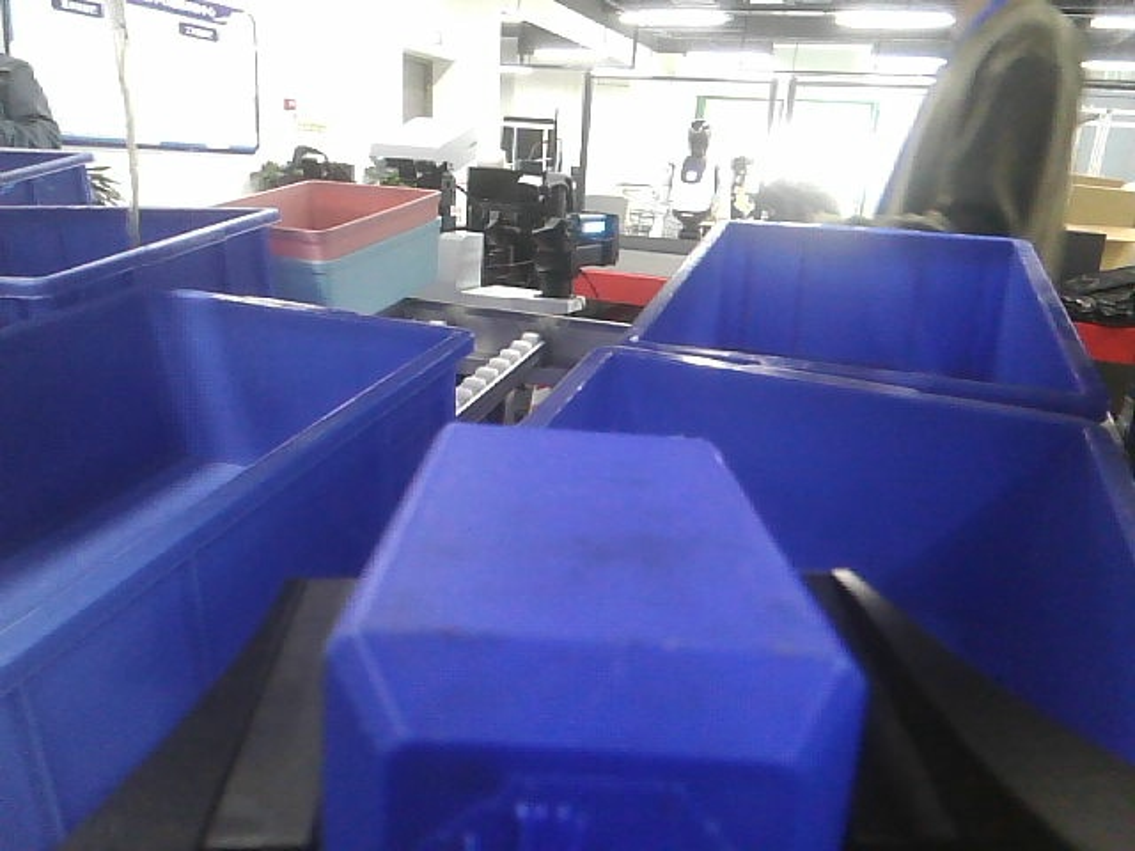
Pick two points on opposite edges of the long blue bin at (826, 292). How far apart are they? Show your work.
Real size: about 35.8 cm
Endpoints: (681, 268), (1074, 333)
Size in the image = sqrt((1074 - 681)^2 + (333 - 268)^2) = 398 px
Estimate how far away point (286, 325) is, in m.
0.779
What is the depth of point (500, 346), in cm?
112.5
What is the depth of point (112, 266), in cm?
79.1
